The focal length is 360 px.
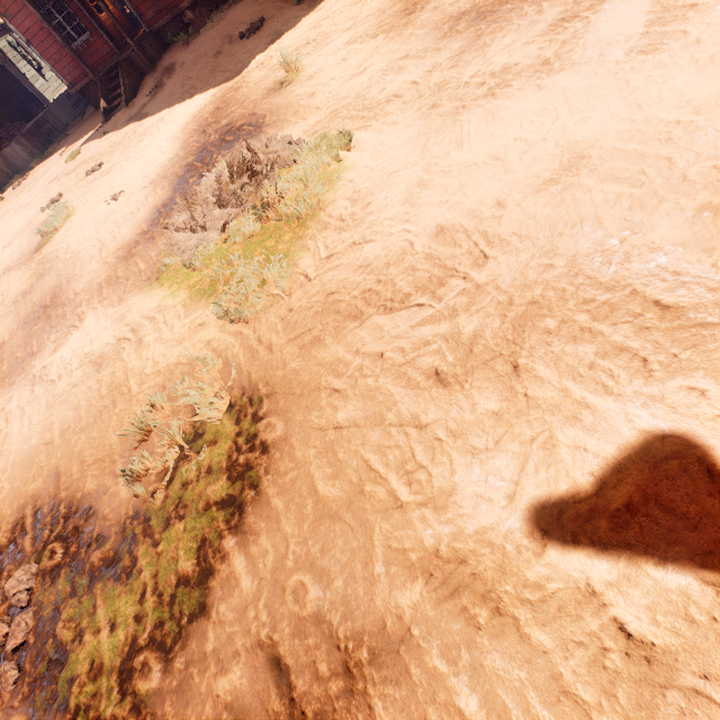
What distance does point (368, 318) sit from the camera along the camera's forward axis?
2.54 metres

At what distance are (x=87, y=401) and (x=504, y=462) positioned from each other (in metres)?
3.93

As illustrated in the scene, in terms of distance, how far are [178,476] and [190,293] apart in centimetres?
199

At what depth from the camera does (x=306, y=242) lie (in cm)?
335

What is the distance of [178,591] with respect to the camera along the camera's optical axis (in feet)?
6.86

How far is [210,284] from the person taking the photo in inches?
144

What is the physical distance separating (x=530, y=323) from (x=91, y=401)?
398 centimetres

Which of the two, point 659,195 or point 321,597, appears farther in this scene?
point 659,195

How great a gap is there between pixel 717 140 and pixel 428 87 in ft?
9.16

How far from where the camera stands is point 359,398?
7.34 ft

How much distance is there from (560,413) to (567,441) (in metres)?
0.14

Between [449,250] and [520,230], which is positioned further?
[449,250]

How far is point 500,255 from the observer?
7.55 ft

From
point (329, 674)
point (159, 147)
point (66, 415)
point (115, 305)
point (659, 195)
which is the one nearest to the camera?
point (329, 674)

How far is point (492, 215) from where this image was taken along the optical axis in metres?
2.53

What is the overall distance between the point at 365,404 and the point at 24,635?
2736 millimetres

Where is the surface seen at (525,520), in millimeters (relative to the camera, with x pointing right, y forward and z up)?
(713, 1548, -689)

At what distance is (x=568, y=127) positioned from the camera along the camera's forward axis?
2.65 meters

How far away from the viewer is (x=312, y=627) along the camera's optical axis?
1.69 metres

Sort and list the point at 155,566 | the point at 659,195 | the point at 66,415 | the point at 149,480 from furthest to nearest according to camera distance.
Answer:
the point at 66,415 > the point at 149,480 > the point at 155,566 > the point at 659,195

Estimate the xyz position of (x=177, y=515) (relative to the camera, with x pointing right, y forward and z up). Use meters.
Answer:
(-1.21, 2.38, -1.03)

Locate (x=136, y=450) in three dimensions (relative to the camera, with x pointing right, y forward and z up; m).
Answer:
(-1.80, 2.90, -0.73)

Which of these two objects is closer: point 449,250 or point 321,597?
point 321,597
